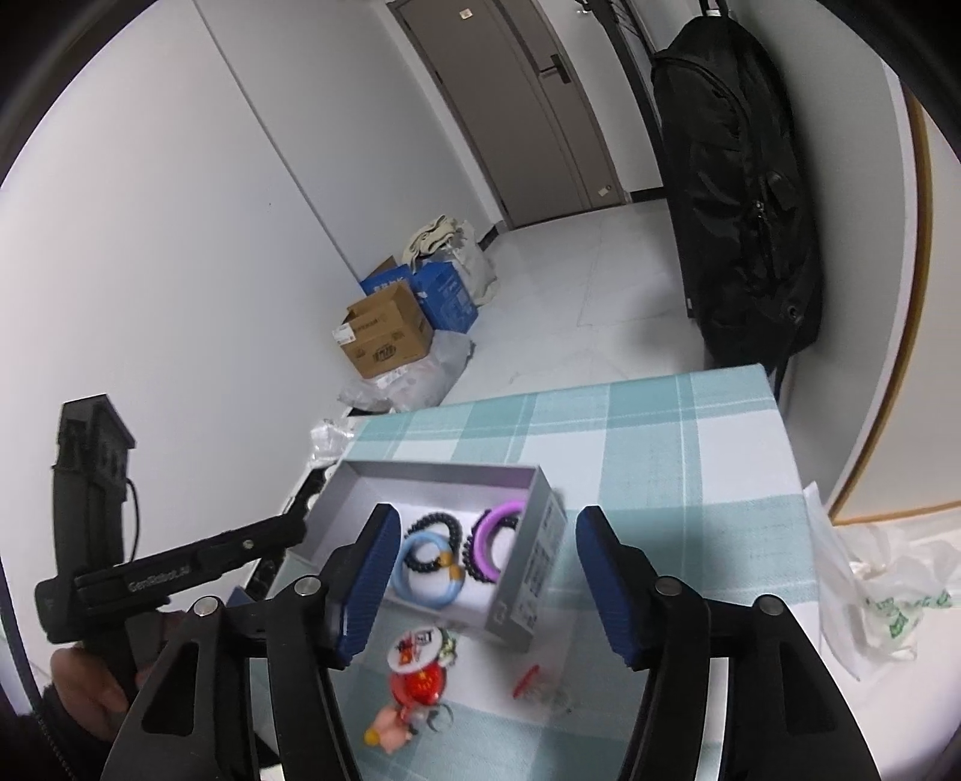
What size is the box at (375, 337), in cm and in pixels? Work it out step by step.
Real size ≈ 29.5 cm
Endpoints: (345, 354), (422, 311)
Size in the image = √((422 - 345)² + (354 - 311)²) = 88 px
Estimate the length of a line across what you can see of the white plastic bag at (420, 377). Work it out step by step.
Real size ≈ 42.9 cm
Endpoints: (365, 410), (472, 347)
Size in the image = √((472 - 365)² + (410 - 347)²) = 124 px
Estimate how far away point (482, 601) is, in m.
0.220
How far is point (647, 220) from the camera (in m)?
1.650
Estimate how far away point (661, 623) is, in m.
0.064
